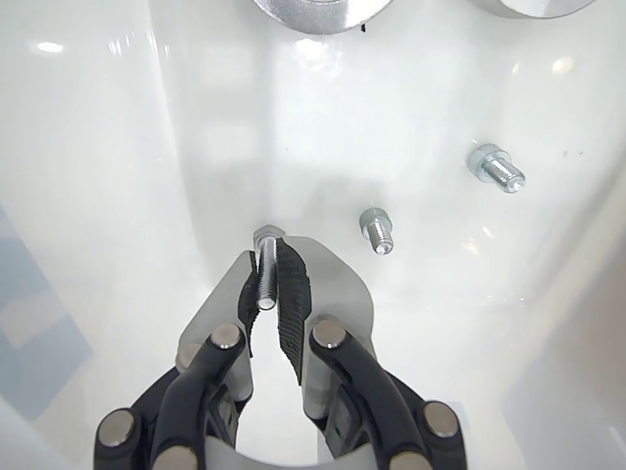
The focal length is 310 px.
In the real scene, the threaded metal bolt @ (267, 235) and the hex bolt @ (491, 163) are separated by 0.09 m, point to point.
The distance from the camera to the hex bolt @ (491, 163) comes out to 0.11 m.
